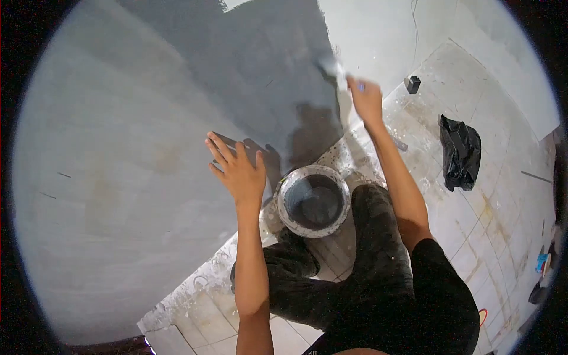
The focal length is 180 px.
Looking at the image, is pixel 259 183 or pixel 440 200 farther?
pixel 440 200

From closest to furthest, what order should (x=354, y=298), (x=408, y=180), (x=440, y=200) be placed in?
(x=408, y=180)
(x=354, y=298)
(x=440, y=200)

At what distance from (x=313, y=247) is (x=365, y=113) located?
2.118ft

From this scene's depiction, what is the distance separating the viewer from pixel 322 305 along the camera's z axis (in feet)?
1.519

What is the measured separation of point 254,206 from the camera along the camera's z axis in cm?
36.2

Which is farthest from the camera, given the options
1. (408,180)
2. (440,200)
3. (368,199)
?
(440,200)

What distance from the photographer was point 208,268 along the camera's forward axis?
38.06 inches

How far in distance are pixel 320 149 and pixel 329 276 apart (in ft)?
2.024

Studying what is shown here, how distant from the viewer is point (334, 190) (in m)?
0.912

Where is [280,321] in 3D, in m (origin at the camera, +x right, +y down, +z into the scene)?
(-0.044, 0.755, 0.782)

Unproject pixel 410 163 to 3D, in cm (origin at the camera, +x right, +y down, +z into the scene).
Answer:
(60.4, -9.7, 75.3)

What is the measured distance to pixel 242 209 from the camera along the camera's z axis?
36.1 cm

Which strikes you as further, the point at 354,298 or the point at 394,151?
the point at 354,298

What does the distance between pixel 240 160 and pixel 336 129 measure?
53.8 cm

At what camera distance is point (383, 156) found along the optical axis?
0.344 m

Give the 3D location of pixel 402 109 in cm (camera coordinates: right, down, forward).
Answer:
(63.2, -41.0, 80.5)

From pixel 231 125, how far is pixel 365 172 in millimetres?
681

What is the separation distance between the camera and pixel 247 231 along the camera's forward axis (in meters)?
0.349

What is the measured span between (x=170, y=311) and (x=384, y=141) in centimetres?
171.2

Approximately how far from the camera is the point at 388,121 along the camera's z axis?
0.829 metres

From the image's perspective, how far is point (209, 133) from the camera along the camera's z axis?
381 millimetres

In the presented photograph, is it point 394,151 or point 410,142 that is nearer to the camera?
point 394,151

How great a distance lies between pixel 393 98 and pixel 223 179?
98.8cm
